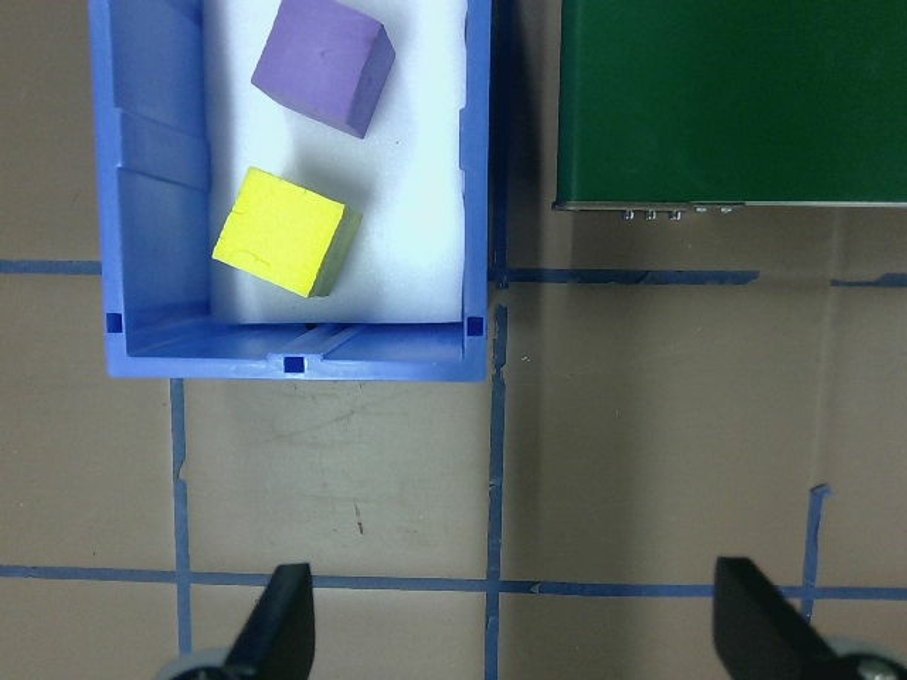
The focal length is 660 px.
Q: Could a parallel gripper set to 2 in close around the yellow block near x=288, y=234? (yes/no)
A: No.
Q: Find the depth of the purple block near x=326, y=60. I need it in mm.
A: Depth: 363 mm.
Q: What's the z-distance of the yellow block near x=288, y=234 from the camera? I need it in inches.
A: It's roughly 15 in from the lens.
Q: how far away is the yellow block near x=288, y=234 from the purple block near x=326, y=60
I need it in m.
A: Looks like 0.10 m.
